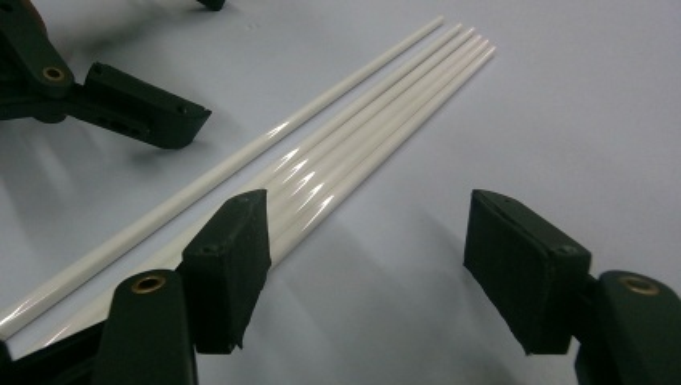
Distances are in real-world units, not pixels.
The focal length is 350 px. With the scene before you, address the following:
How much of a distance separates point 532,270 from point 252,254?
0.06 m

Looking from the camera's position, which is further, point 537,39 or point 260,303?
point 537,39

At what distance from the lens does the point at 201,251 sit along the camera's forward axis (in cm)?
6.5

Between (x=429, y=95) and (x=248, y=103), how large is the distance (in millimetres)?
78

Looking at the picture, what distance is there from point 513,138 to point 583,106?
0.110 ft

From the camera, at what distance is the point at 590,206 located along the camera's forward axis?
4.57 inches

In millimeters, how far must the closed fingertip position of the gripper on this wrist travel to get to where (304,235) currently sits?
24

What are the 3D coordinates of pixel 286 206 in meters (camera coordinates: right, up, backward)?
(-0.019, -0.005, -0.124)

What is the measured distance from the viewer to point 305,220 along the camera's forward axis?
121 mm

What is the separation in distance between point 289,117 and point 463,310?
9.8 cm

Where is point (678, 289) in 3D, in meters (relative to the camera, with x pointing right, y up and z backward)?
(0.098, -0.028, -0.101)

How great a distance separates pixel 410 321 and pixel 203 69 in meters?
0.15

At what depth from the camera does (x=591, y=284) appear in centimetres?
6.4

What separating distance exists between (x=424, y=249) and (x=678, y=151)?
0.324 feet

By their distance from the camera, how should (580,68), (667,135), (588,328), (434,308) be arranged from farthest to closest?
1. (580,68)
2. (667,135)
3. (434,308)
4. (588,328)

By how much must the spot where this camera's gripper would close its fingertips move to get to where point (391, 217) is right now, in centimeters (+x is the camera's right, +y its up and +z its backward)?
(0.9, -0.2, -0.8)

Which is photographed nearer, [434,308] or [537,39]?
[434,308]

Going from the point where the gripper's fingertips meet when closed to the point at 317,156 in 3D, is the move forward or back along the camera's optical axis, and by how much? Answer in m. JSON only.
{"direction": "forward", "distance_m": 0.022}

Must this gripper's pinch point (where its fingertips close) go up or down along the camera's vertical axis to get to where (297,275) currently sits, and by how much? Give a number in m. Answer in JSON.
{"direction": "down", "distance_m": 0.020}

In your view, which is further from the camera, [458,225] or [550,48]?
[550,48]

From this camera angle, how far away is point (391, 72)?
0.15 m

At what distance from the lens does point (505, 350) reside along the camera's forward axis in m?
0.10

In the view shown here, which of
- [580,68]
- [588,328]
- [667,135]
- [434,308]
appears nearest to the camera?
[588,328]

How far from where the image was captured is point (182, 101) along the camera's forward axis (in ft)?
0.42

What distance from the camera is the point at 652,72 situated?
14.2 cm

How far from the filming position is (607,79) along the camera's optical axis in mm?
143

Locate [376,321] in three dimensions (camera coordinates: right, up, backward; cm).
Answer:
(1.1, -3.9, -10.4)
